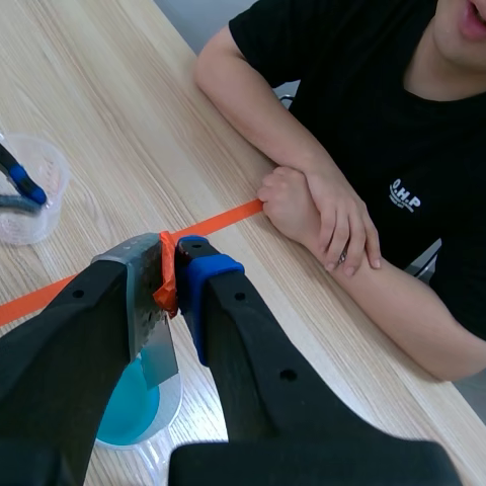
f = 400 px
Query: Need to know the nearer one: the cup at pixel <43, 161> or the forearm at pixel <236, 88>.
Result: cup
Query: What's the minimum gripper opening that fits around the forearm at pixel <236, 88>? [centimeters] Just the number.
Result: 7.4
